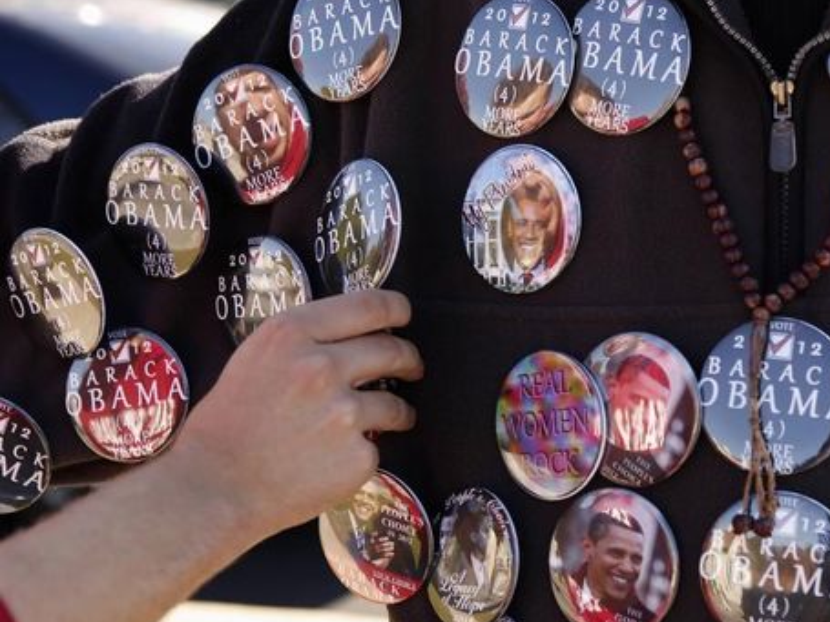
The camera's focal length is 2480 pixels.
real length of the zipper pull? [centimeters] Return JSON. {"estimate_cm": 4.4}
To grasp the zipper pull, what opening width is needed? [centimeters] Return JSON. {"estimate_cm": 1.1}
In this picture, how far from the camera is the zipper pull? [centimeters] Return JSON. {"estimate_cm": 116.7}
